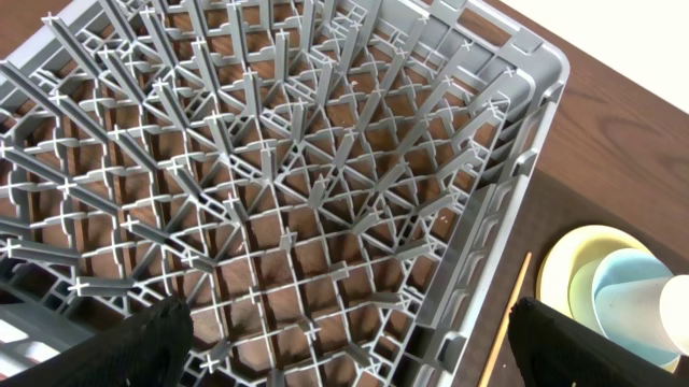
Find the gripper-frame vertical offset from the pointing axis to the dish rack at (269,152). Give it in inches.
1.0 inches down
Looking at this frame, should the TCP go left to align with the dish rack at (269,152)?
yep
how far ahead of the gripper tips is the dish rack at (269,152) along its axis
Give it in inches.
8.2 inches
